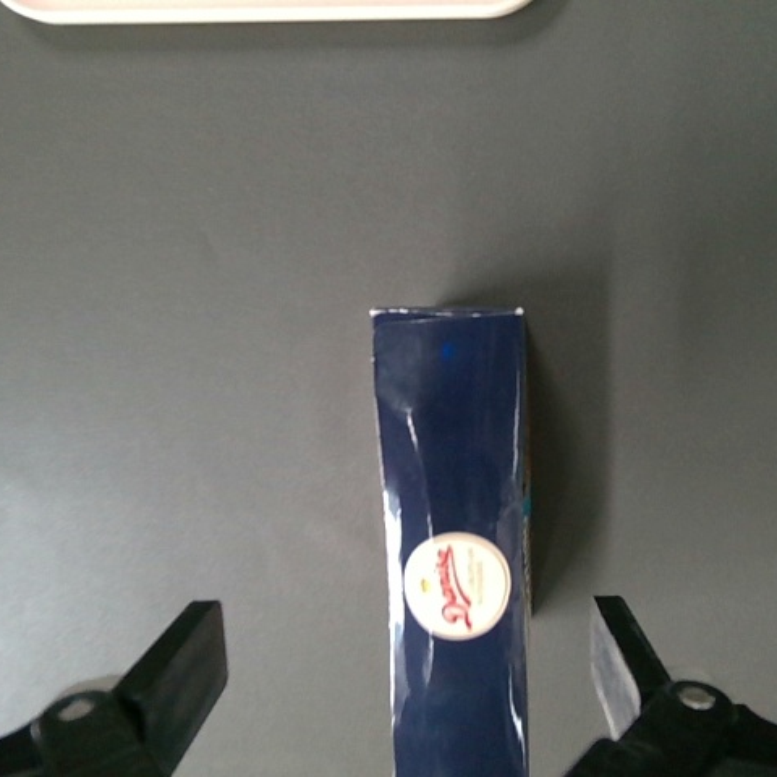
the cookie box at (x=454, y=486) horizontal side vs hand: right
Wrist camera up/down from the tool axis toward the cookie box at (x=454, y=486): up
